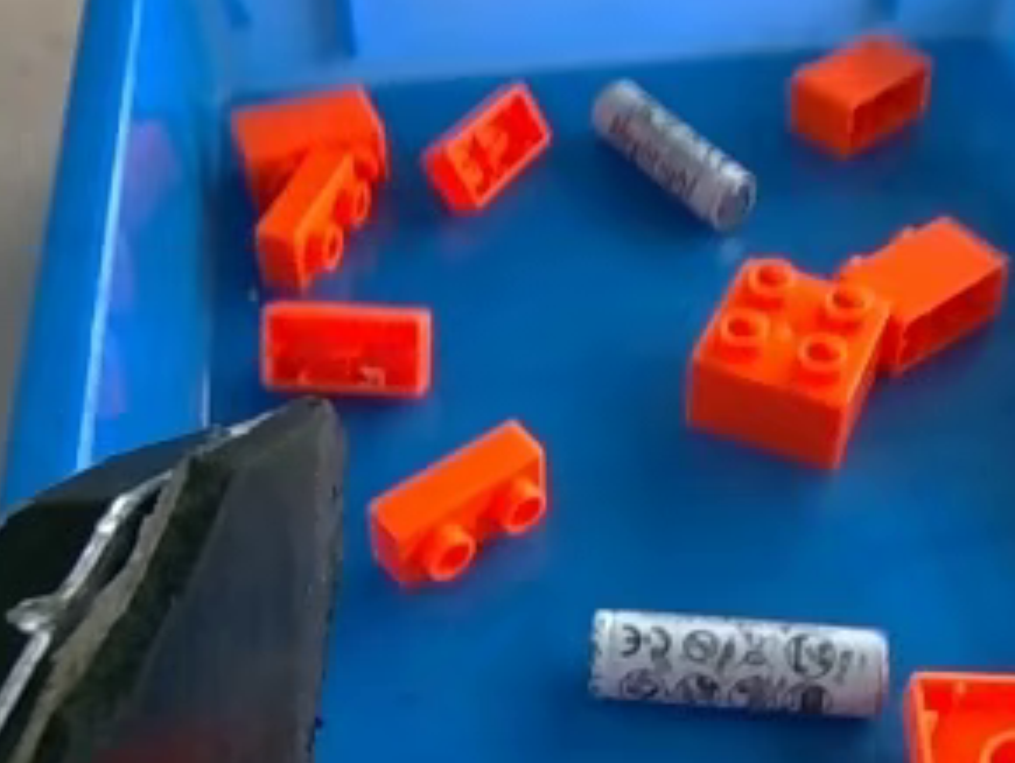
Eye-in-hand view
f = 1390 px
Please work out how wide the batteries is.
Roughly 0.014 metres.
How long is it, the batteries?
Roughly 0.046 metres.
